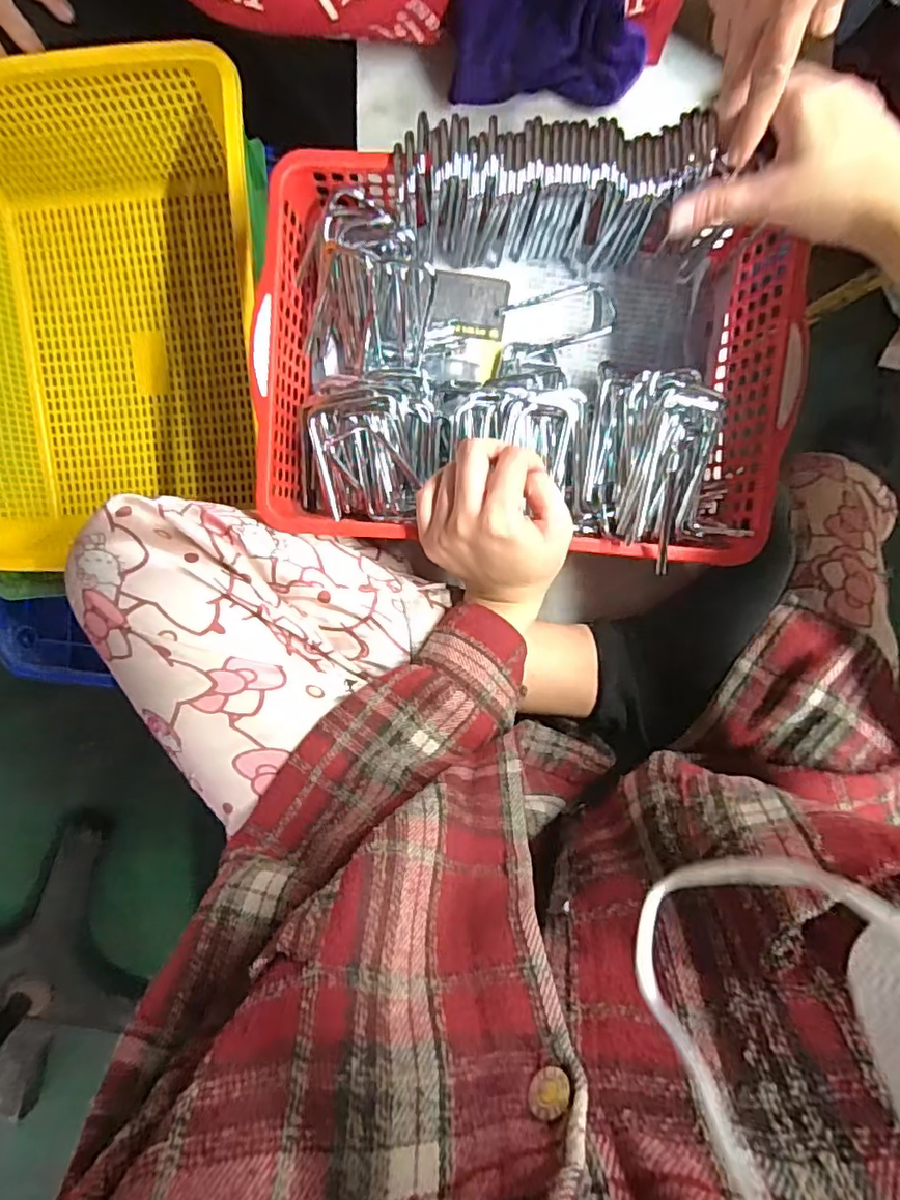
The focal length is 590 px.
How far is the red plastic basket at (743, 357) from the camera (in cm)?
44.6
